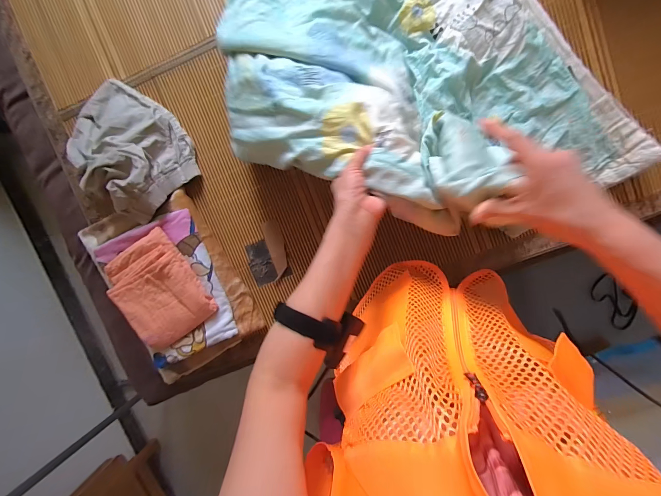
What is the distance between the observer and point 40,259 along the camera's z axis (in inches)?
51.46

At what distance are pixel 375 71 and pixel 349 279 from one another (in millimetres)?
345

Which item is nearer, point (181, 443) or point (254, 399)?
point (254, 399)

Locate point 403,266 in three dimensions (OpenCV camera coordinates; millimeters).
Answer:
(123, 31, 521)

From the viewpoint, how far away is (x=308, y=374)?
1.121 feet

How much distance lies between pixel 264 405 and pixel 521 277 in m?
1.107

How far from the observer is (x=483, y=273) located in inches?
19.19

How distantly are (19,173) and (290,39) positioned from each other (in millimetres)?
1469

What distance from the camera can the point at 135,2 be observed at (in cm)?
72.7

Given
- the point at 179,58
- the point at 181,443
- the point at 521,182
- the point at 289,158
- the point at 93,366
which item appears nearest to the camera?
the point at 521,182

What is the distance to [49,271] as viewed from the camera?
4.352 feet

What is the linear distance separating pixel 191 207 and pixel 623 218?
78.1cm

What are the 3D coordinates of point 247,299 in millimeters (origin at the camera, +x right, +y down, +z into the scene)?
(-209, 129, 778)

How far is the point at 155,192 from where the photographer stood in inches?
27.40

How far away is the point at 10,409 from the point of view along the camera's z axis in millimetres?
948

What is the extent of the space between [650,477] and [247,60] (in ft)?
2.354

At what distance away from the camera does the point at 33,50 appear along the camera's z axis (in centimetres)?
75.9

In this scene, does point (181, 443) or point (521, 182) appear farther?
point (181, 443)

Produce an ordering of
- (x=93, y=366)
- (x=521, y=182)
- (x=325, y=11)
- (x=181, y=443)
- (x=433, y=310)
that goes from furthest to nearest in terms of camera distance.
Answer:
(x=181, y=443) > (x=93, y=366) > (x=325, y=11) > (x=433, y=310) > (x=521, y=182)

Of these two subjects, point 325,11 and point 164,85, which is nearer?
point 325,11

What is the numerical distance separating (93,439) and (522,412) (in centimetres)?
125.9

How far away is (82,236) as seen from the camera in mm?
757

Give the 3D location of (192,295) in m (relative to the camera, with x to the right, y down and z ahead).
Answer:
(-0.314, 0.109, 0.708)
